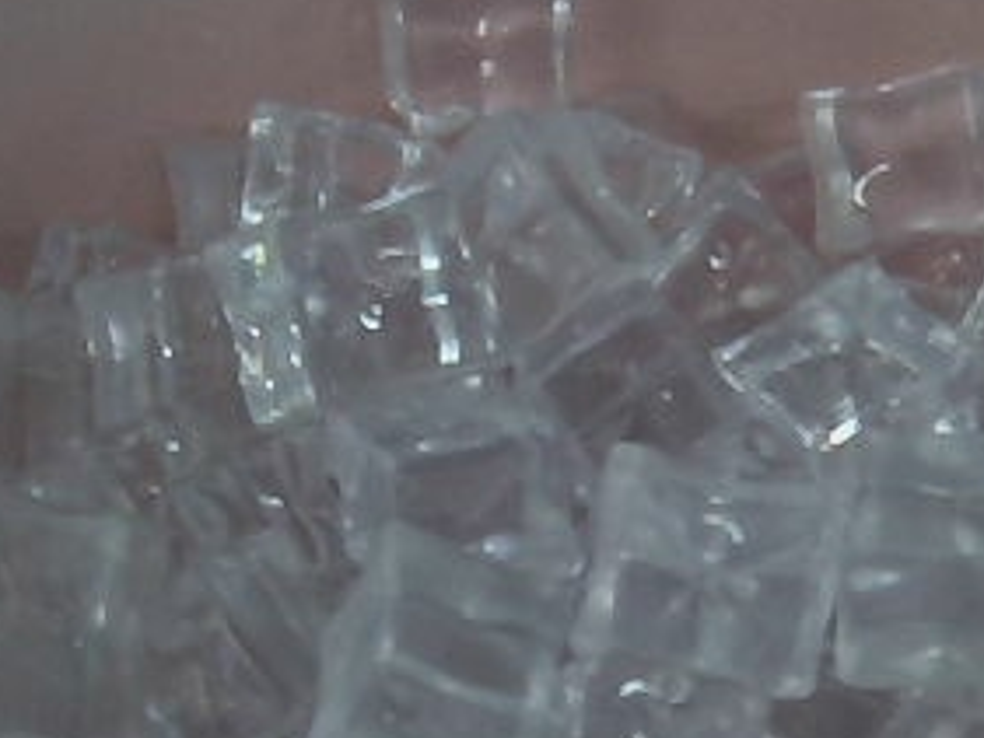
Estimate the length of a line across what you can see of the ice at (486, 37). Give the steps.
Physical size: about 2.6 cm
Edge pixels: (379, 46), (571, 31)
Size in the image = sqrt((571 - 379)^2 + (46 - 31)^2) = 193 px
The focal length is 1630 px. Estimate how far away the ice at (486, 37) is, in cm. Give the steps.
Distance = focal length * physical size / size in the image = 1630 * 2.6 / 193 = 22.0 cm
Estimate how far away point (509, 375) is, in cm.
19.4
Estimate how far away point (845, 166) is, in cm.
22.2
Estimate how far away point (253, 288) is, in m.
0.192
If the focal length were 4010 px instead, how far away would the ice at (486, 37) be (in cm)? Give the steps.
Distance = focal length * physical size / size in the image = 4010 * 2.6 / 193 = 54.0 cm
